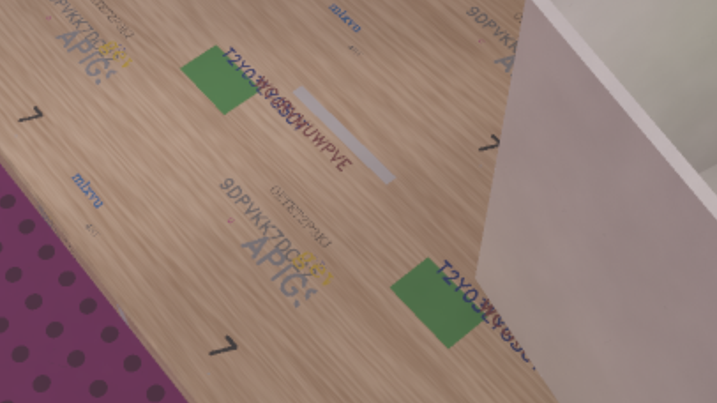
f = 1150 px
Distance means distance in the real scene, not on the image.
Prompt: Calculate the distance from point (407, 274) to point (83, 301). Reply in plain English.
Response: Straight line: 0.904 m.

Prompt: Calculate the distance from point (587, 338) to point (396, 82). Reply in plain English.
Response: Straight line: 0.217 m.

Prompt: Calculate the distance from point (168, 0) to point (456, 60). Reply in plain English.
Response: Straight line: 0.177 m.

